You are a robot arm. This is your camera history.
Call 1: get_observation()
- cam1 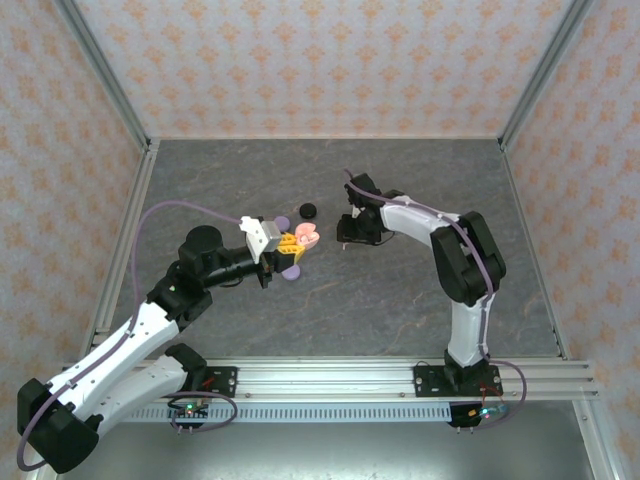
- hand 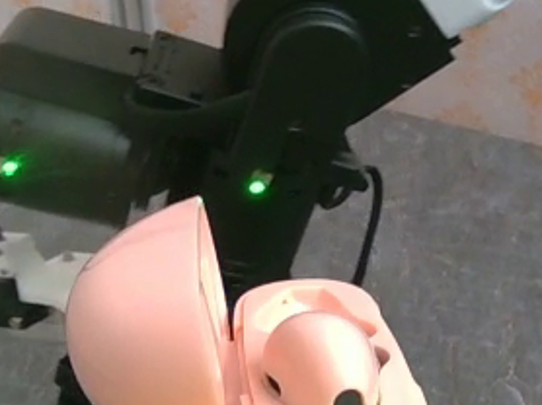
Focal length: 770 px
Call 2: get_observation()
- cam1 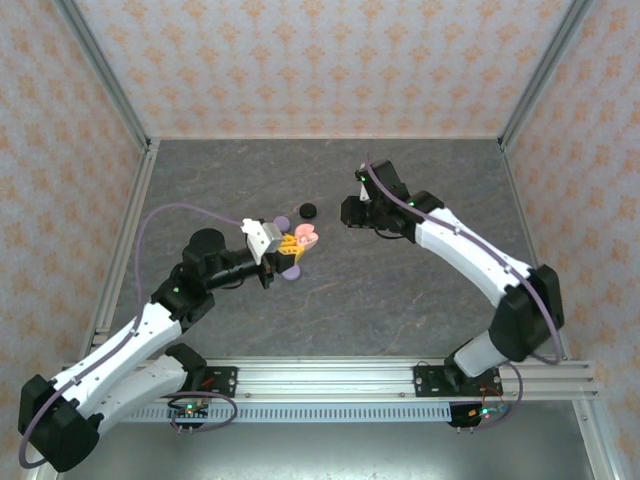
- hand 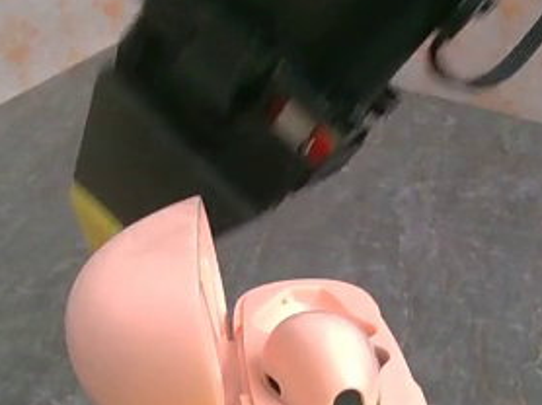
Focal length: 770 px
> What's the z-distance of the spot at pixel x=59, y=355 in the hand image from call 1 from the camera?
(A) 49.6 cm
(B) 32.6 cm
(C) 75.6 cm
A
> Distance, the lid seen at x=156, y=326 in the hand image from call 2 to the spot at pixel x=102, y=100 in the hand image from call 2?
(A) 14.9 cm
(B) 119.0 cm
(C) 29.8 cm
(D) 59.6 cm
A
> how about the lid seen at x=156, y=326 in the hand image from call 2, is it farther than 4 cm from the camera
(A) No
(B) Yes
B
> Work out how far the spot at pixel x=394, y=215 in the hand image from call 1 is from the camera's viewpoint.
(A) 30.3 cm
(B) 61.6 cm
B
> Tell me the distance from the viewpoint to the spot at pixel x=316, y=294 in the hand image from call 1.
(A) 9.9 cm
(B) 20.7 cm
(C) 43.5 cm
A
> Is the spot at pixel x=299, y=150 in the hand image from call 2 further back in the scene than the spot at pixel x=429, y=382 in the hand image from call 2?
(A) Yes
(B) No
B
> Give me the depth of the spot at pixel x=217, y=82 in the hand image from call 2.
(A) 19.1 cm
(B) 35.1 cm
A
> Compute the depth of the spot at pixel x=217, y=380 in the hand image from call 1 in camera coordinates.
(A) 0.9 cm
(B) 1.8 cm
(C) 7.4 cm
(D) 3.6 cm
C
